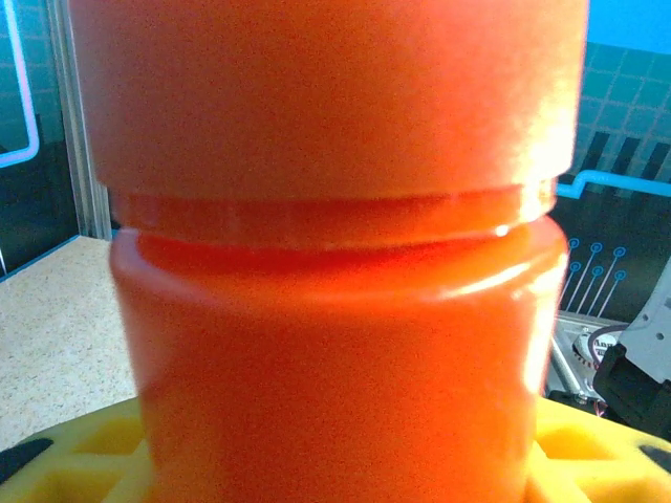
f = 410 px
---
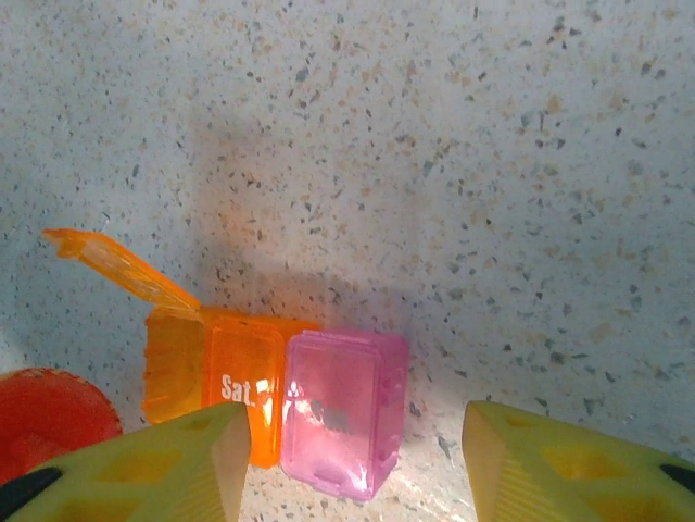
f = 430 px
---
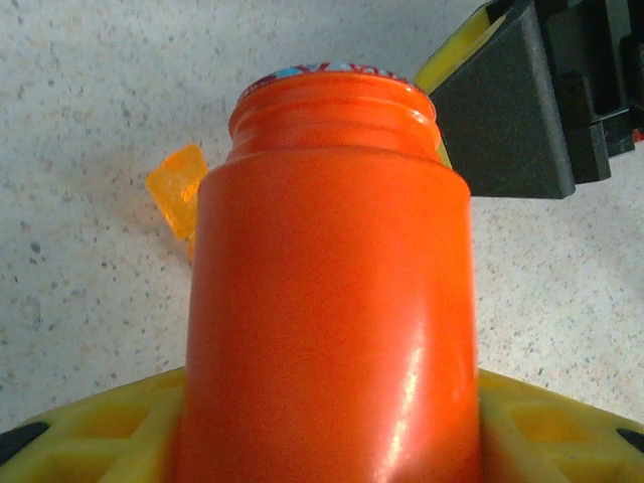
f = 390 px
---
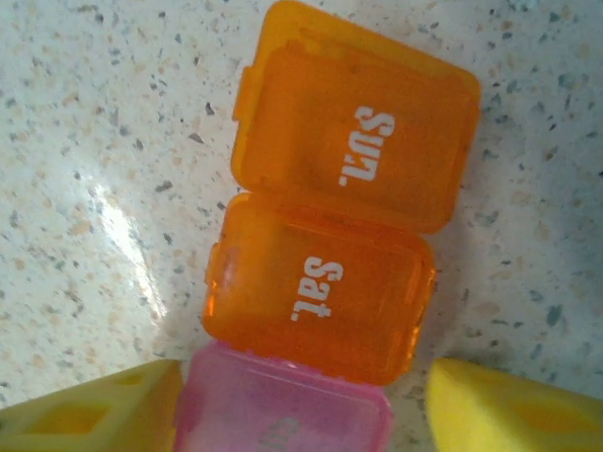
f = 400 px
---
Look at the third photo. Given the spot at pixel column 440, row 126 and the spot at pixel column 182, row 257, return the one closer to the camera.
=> I'd say the spot at pixel column 440, row 126.
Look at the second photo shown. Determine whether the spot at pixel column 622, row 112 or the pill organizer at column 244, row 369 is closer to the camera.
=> The spot at pixel column 622, row 112 is the nearer one.
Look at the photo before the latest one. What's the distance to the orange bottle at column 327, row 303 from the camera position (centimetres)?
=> About 5.2 centimetres.
